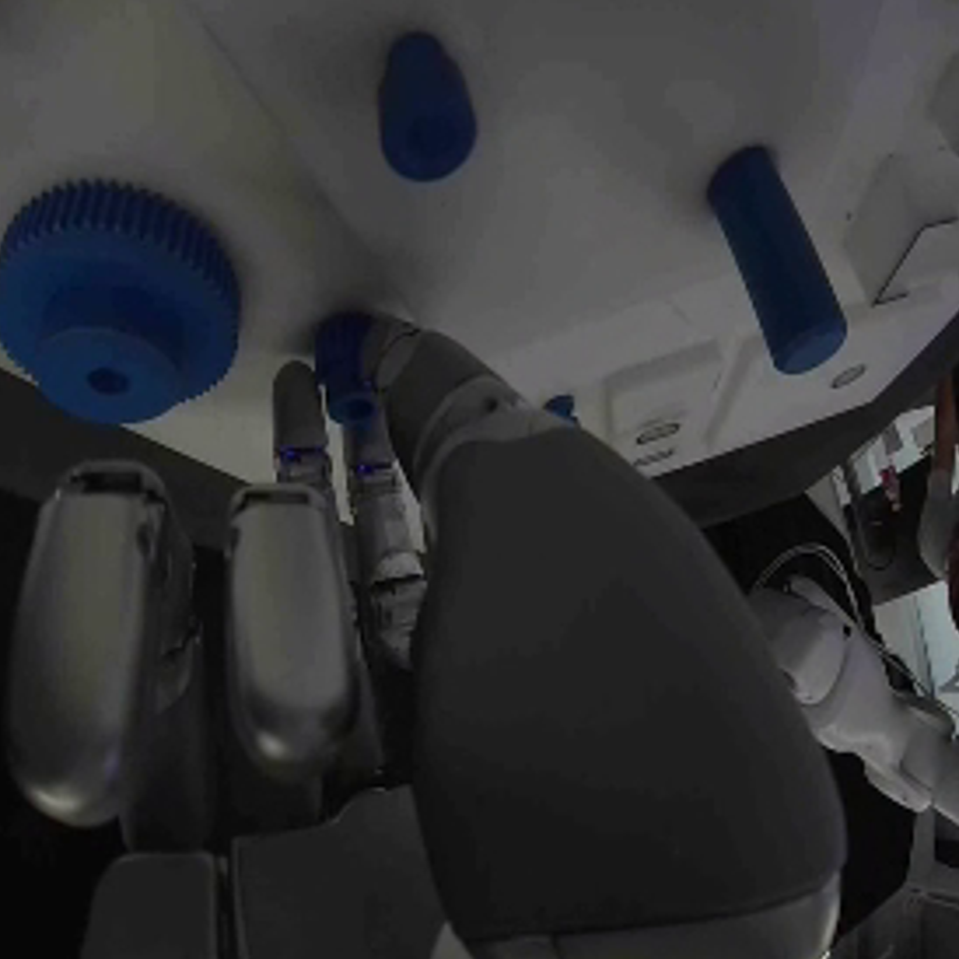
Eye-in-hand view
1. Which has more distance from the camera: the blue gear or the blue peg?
The blue gear is farther.
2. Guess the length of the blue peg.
It comes to about 1.8 centimetres.
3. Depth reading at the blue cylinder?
7.7 centimetres or so.
